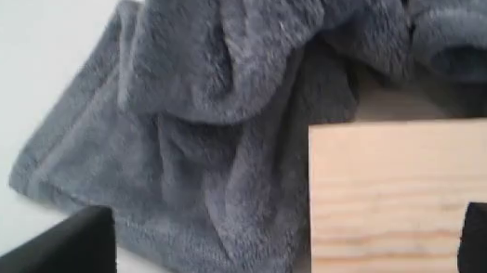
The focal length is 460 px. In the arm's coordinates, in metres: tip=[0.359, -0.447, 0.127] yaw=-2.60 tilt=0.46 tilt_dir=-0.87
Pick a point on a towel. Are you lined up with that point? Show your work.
Towel: pixel (177, 128)
Where the gripper would land: (304, 218)
Gap right in the image ≈ -0.071 m
Gap up in the image ≈ 0.047 m
Image right, in the arm's axes = (cos(yaw), sin(yaw)) = (cos(-2.60), sin(-2.60)) = (-0.857, -0.516)
Image up, in the arm's axes = (-sin(yaw), cos(yaw)) = (0.516, -0.857)
Move = gap right · image right + gap up · image up = -0.071 · (-0.857, -0.516) + 0.047 · (0.516, -0.857) = (0.085, -0.004) m
Goal = tip + move = (0.359, -0.447) + (0.085, -0.004) = (0.444, -0.451) m
Length of the move = √(0.085² + (-0.004)²) = 0.085 m
Lined up (within 0.02 m)? 0.085 ≥ 0.02, so no
